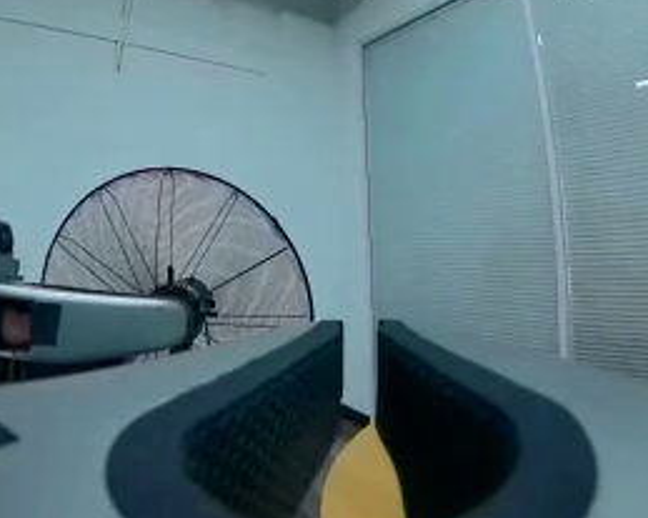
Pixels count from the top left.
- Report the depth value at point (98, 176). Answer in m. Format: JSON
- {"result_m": 1.607}
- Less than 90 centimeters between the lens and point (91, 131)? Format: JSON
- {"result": false}
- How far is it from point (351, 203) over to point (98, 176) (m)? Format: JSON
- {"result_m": 1.385}
